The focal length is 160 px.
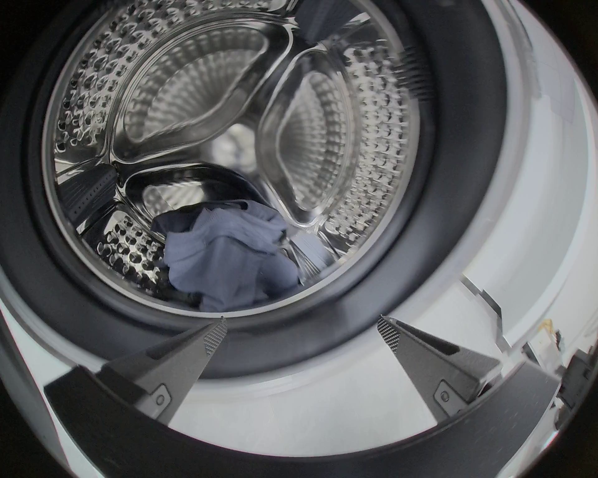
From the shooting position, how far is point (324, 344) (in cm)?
13.8

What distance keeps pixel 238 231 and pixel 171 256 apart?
90mm

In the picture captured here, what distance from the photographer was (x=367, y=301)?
145 mm

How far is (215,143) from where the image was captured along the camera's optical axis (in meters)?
0.232

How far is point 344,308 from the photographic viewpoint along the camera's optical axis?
0.158 metres

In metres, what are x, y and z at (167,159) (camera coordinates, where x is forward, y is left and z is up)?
(0.221, 0.233, 0.140)

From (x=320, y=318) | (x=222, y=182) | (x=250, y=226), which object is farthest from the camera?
(x=222, y=182)

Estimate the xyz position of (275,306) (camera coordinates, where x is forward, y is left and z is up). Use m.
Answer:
(0.181, 0.027, -0.081)

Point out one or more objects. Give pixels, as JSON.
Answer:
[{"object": "clothes", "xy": [224, 262]}, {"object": "drum", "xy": [186, 94]}]

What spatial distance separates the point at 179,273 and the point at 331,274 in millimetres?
183

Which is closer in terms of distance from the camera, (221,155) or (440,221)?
(440,221)

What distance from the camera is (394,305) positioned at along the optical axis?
0.397 feet

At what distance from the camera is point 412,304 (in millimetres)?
112

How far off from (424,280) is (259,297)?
18.8 centimetres

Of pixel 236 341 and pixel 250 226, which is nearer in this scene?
pixel 236 341

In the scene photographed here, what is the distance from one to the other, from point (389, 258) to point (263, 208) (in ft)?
0.703

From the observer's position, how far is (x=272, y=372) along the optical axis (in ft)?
0.402

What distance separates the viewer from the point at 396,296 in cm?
12.3
